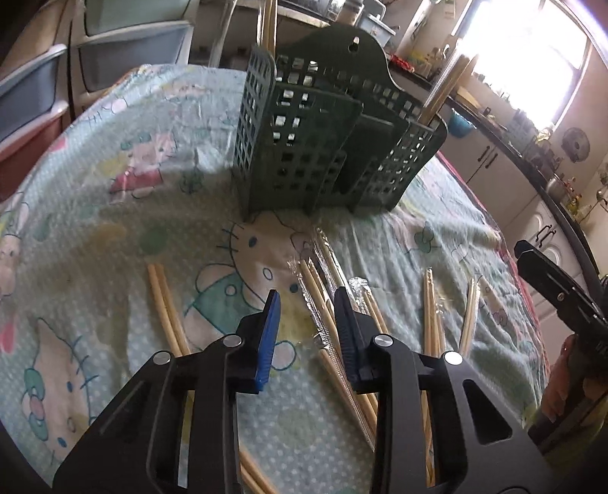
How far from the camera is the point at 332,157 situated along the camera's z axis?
0.16 meters

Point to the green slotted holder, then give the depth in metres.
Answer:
(327, 137), 0.147 metres

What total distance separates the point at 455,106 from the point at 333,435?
5.054 ft

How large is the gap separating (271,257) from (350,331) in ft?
0.30

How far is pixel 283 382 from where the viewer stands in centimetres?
11.6

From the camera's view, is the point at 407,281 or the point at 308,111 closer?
the point at 308,111

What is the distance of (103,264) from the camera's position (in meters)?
0.11

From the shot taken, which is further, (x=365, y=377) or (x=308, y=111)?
(x=308, y=111)

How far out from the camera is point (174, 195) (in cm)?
16.5

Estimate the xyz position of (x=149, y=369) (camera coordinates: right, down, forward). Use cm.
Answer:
(-5.0, 4.1, 5.6)

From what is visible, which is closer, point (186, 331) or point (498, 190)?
point (186, 331)

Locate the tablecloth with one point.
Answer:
[114, 160]

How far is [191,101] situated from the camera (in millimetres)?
277

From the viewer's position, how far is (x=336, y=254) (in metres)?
0.18

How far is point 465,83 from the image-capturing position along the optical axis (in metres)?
1.16

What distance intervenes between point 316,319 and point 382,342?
0.256 ft

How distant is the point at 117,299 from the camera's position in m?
0.11

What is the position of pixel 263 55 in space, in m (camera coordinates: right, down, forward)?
(-0.025, -0.115, 0.108)
